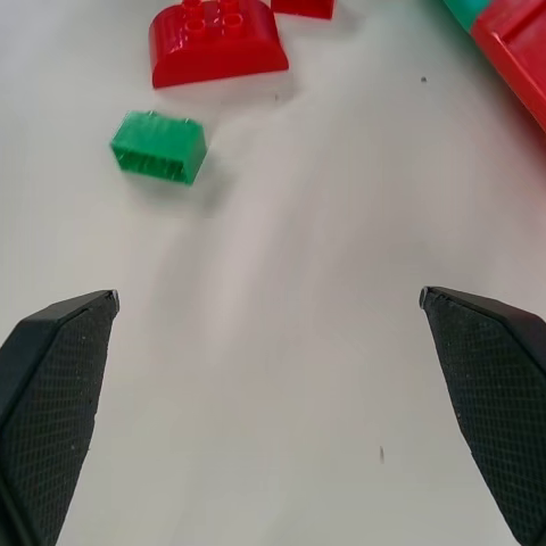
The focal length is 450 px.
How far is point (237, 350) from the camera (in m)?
0.15
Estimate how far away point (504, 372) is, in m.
0.07
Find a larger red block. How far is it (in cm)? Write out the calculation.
Position in the image: (220, 39)
Endpoints: (150, 47), (276, 29)
Apparent size = √((276 − 150)² + (47 − 29)²) = 127 px
Real size ≈ 5.7 cm
Distance = focal length × real size / apparent size = 450 × 5.7 / 127 = 20.2 cm
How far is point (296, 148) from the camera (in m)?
0.19
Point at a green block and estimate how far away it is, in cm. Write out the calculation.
Position in the image: (155, 145)
Endpoints: (115, 135), (204, 156)
Apparent size = √((204 − 115)² + (156 − 135)²) = 91 px
Real size ≈ 3.5 cm
Distance = focal length × real size / apparent size = 450 × 3.5 / 91 = 17.3 cm
